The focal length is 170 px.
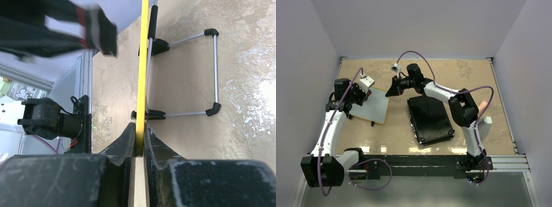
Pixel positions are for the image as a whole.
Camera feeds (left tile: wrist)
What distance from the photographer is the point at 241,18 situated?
0.274 meters

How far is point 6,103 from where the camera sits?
364mm

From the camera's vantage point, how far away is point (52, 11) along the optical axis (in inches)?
6.33

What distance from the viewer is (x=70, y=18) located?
173 mm

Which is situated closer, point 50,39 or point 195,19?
point 50,39

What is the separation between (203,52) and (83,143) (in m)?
0.360

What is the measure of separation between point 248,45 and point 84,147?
0.414 meters

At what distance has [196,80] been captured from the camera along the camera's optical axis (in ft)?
0.970

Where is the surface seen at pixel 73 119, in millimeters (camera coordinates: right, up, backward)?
(-181, -35, -450)

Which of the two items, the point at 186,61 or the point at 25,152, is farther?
the point at 25,152

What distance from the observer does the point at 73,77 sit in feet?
2.048

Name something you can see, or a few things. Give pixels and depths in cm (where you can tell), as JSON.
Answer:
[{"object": "board", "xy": [143, 65], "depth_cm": 13.2}, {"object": "thin wire stand", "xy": [216, 69]}]

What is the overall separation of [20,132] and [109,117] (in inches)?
7.82

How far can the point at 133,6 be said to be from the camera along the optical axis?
0.470m

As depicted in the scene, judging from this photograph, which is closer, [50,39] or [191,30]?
[50,39]

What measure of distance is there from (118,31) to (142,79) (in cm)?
47.6

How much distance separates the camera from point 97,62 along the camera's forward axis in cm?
54.6

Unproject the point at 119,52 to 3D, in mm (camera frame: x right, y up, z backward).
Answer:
(-62, 152, -479)
